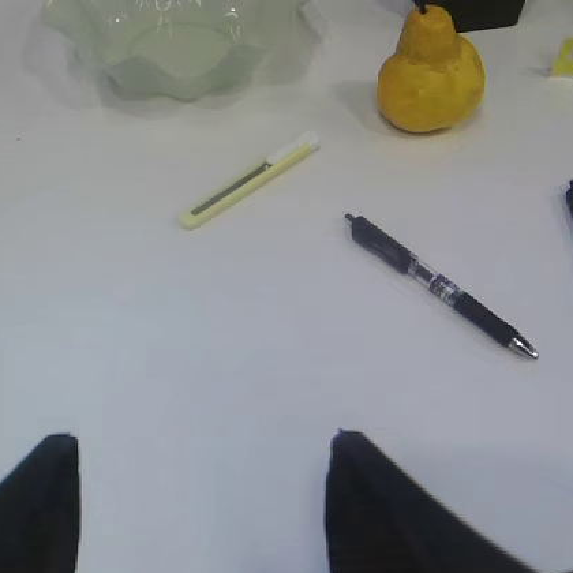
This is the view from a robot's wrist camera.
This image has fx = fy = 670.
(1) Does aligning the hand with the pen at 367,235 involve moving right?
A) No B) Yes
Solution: B) Yes
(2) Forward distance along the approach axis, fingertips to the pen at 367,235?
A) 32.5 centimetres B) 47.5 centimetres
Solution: A) 32.5 centimetres
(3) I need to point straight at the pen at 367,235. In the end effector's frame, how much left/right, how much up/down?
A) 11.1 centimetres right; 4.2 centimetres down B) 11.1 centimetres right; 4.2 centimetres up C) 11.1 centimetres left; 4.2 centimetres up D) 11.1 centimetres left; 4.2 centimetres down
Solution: A) 11.1 centimetres right; 4.2 centimetres down
